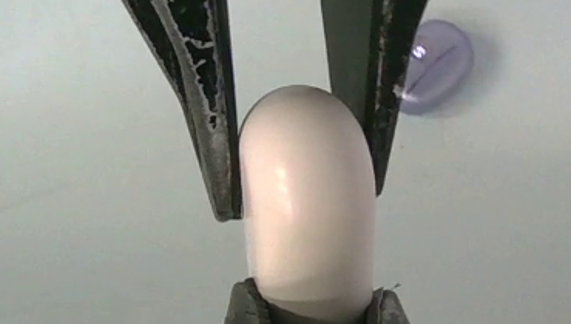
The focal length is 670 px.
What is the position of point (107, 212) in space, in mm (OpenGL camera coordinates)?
(-109, -32, -416)

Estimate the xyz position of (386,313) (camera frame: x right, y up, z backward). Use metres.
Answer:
(0.018, -0.028, -0.118)

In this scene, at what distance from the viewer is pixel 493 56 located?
43.4cm

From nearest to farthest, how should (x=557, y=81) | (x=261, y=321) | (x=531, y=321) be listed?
(x=261, y=321), (x=531, y=321), (x=557, y=81)

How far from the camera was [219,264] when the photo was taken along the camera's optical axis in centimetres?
40.5

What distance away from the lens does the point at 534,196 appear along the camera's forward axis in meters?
0.41

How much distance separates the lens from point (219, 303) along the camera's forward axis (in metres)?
0.40

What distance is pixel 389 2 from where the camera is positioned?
4.82 inches

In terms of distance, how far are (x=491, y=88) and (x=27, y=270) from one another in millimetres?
312

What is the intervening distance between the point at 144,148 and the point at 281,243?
315 mm

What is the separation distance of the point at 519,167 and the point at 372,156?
0.989ft

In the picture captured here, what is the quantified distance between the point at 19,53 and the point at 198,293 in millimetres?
194

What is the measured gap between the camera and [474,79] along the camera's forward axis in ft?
1.41

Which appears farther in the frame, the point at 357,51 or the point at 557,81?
the point at 557,81

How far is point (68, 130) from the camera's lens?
16.91 inches

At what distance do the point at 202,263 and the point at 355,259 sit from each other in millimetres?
291

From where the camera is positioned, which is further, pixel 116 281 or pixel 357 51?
pixel 116 281

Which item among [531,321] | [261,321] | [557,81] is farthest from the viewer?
[557,81]

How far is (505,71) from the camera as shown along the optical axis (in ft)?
1.42

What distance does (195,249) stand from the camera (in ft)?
1.34

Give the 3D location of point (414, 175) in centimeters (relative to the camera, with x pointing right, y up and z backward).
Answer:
(8.1, -0.9, -41.6)

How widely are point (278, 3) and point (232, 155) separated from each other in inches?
12.86
